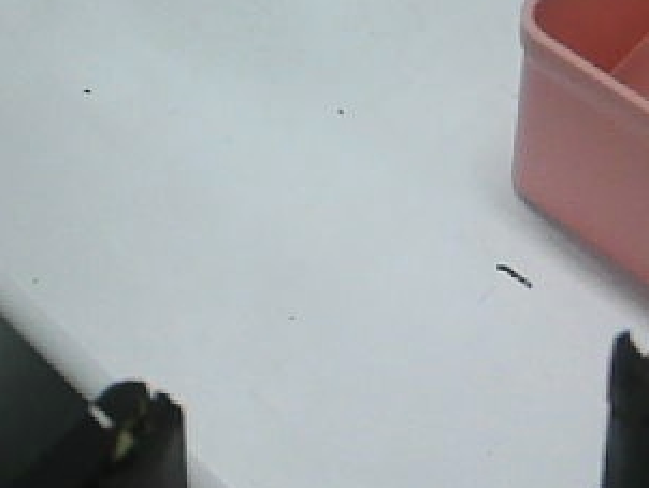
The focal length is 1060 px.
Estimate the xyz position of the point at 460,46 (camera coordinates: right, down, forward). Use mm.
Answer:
(60, -88, 462)

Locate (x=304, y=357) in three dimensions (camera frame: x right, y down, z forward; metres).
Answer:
(-0.007, 0.041, 0.388)

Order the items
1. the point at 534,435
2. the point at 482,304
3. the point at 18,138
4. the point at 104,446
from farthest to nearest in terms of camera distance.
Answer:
the point at 18,138, the point at 482,304, the point at 534,435, the point at 104,446

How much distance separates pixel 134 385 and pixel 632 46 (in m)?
0.381

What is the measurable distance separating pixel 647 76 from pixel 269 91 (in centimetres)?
16.2

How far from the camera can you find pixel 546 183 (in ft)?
1.300

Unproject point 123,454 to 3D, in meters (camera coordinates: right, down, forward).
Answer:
(-0.018, 0.019, 0.097)

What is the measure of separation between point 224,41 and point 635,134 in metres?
0.199

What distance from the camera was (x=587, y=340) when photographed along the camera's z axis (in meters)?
0.392

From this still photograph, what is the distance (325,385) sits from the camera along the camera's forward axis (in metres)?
0.383

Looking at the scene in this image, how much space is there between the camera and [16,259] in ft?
1.333

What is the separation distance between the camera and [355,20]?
18.43 inches

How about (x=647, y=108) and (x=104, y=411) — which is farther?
(x=647, y=108)

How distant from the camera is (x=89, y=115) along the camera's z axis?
44.0cm

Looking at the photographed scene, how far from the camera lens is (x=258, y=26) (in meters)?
0.466

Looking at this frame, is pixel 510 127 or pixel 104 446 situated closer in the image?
pixel 104 446

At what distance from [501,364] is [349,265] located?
0.224 feet

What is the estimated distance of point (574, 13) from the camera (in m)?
0.371

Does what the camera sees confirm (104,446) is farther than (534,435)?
No

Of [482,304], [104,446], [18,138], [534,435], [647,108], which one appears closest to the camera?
[104,446]

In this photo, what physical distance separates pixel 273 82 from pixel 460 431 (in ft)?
0.554

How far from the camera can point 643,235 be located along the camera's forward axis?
0.373m

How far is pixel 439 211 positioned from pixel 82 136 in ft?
0.487
